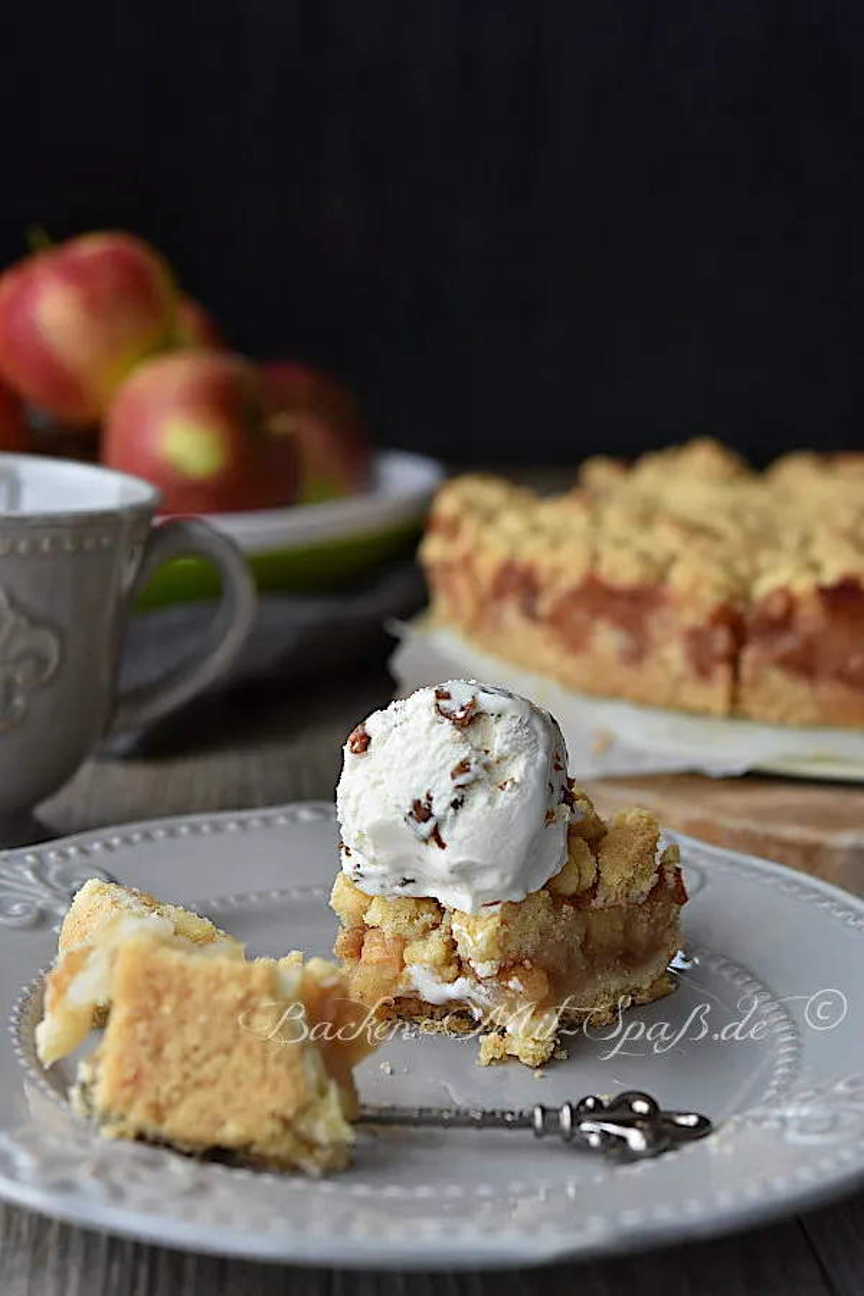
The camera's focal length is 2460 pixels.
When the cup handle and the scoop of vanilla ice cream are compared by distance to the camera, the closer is the scoop of vanilla ice cream.
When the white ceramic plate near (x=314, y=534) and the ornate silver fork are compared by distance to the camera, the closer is the ornate silver fork.
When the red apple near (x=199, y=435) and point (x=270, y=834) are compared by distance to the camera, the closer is point (x=270, y=834).
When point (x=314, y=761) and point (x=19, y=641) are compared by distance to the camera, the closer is point (x=19, y=641).
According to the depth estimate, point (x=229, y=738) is 81.5 cm from the camera.
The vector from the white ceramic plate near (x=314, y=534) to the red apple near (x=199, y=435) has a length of 5.5 cm.
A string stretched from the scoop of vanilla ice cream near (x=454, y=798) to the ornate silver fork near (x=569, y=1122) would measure 8.3 cm.
